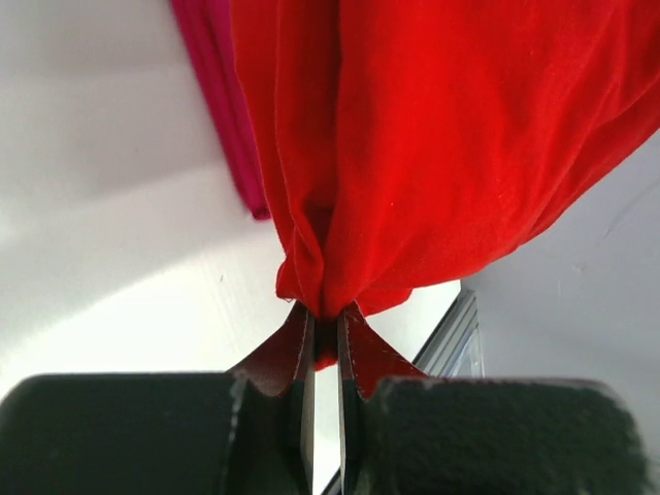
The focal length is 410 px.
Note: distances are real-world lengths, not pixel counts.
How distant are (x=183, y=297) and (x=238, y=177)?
90 mm

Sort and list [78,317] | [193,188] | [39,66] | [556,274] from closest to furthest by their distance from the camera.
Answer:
1. [39,66]
2. [78,317]
3. [193,188]
4. [556,274]

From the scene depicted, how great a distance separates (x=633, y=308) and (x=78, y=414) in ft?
2.407

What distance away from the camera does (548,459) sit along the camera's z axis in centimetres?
3.2

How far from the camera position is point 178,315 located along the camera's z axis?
0.877 feet

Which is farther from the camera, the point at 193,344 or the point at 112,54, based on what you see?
the point at 193,344

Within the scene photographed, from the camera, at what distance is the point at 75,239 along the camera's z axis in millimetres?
215

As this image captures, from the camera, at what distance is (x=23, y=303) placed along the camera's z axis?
0.653 feet

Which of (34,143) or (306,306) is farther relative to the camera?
(34,143)

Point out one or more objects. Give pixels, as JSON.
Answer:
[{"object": "cloth", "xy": [433, 134]}]

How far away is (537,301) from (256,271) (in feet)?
1.790

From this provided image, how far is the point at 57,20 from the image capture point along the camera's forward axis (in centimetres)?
20.0

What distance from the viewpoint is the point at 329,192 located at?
0.118 meters

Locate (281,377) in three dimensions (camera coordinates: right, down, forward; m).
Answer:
(-0.008, 0.022, 0.076)

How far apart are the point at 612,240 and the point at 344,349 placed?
0.619m

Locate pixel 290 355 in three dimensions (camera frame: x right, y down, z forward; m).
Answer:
(-0.007, 0.022, 0.091)

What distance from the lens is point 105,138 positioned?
22.3 centimetres

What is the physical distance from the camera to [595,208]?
0.558 meters
